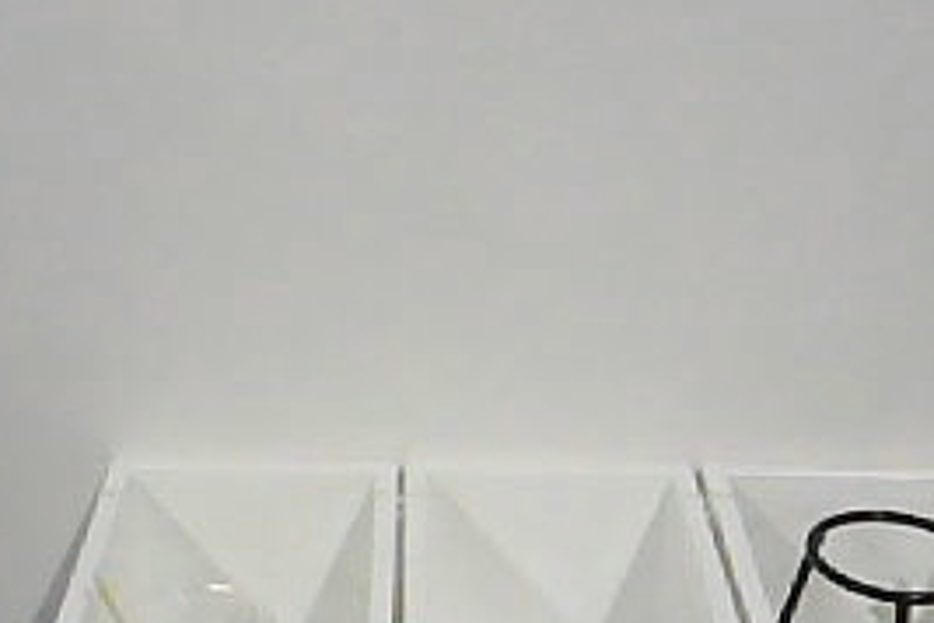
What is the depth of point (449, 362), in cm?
89.9
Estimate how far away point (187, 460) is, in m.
0.917
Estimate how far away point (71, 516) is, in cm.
93.4
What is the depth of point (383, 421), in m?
0.914
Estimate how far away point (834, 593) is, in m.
0.924
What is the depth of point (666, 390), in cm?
90.1
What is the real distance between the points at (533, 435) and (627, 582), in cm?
9.8
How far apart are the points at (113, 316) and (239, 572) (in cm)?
15.6
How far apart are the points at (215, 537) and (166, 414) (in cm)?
7.2
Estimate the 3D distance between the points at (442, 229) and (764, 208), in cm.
16.1
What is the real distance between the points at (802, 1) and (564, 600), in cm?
33.5
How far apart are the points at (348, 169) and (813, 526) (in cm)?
30.7
